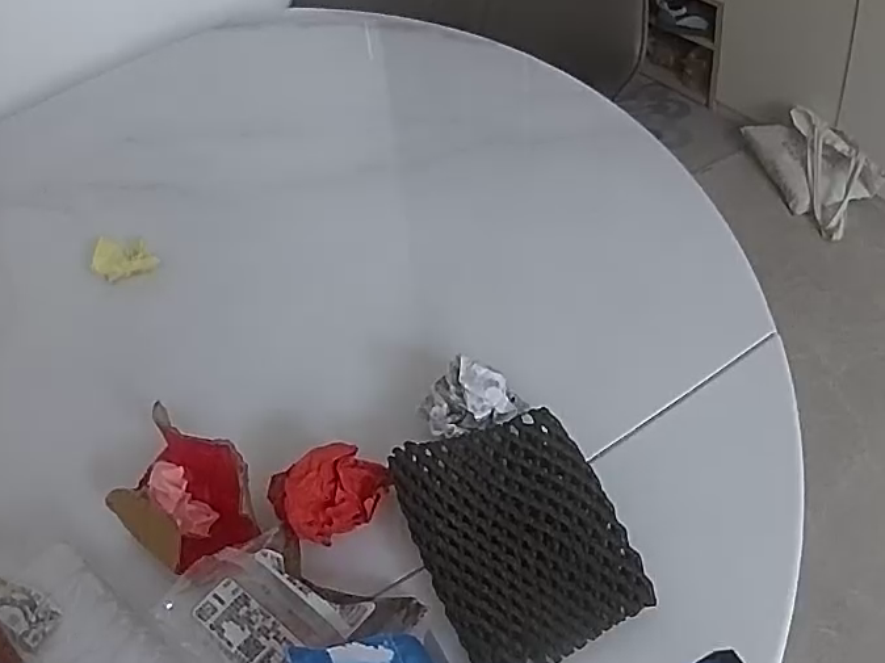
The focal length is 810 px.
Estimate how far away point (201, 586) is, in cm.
38.5
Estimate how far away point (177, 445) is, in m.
0.449
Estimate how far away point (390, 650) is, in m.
0.345
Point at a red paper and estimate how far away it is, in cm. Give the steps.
Pixel: (327, 490)
Edges: (286, 524), (370, 463)
Span in the image = √((370 − 286)² + (524 − 463)²) = 104 px
Physical span ≈ 5.6 cm
Depth = focal length × physical span ÷ span in the image = 810 × 5.6 ÷ 104 = 43.6 cm
